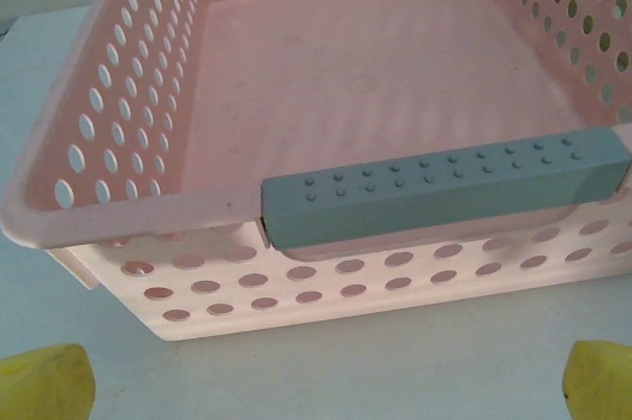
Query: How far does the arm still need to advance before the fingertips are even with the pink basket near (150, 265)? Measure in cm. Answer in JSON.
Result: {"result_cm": 3.4}
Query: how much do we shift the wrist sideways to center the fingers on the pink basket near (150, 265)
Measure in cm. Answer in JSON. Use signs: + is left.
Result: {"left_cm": 4.6}
